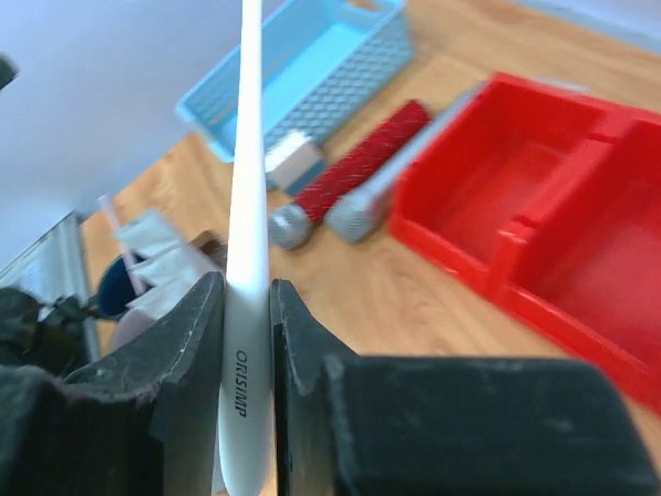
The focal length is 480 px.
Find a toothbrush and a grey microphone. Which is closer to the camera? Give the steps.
Toothbrush: at (244, 413), depth ≈ 12.1 cm
Grey microphone: at (355, 216), depth ≈ 49.2 cm
Compare the depths: 12.1 < 49.2
Closer to the camera: toothbrush
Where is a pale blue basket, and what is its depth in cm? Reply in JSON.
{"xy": [336, 33], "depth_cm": 74.7}
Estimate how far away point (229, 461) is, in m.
0.119
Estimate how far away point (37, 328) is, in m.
0.598
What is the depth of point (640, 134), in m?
0.363
